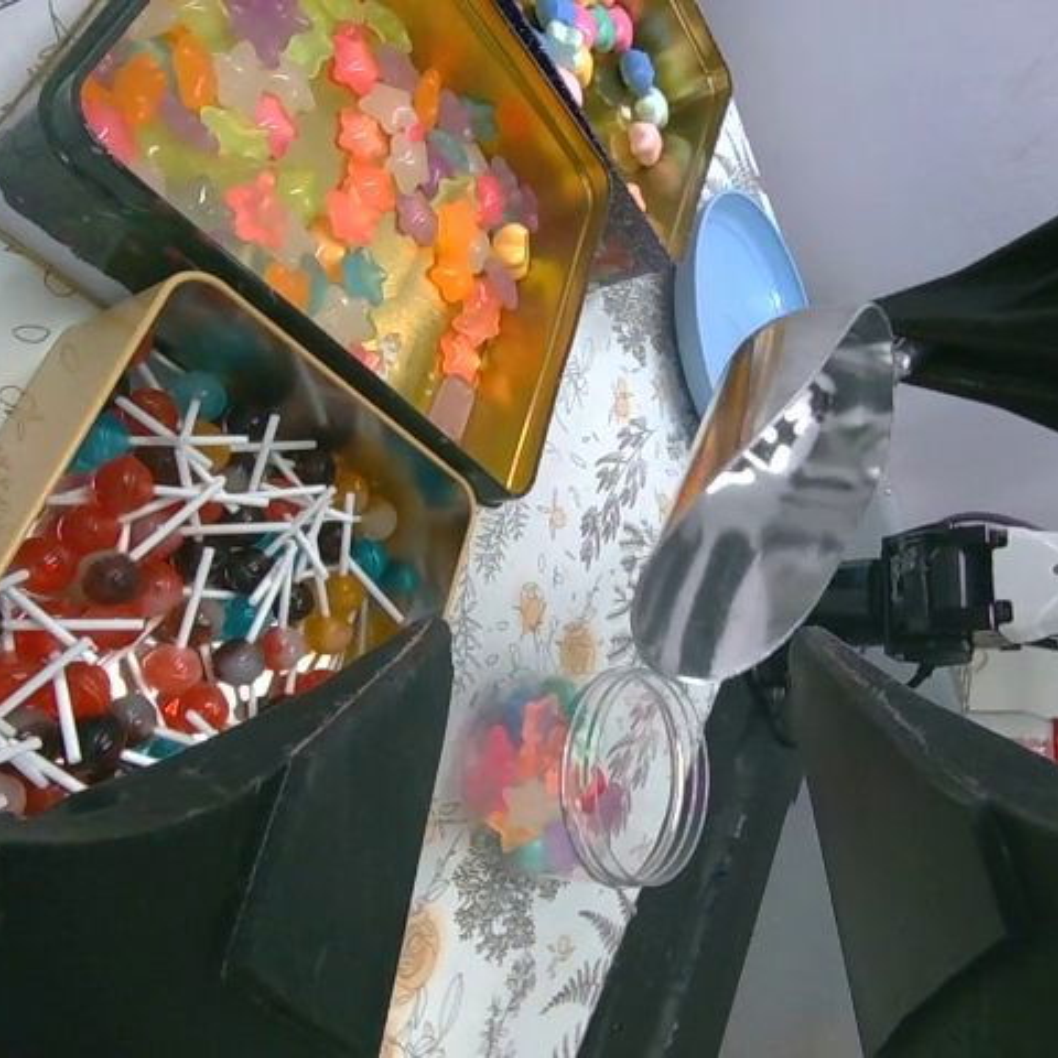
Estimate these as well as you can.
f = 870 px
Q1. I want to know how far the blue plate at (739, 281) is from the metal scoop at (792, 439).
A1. Somewhere around 43.4 cm.

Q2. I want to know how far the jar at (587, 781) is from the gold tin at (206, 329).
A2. Somewhere around 21.2 cm.

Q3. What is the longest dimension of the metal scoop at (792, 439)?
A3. That's around 9.3 cm.

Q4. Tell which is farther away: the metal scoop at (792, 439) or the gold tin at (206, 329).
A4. The gold tin, by depth.

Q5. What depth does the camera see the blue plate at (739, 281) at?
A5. 59.7 cm.

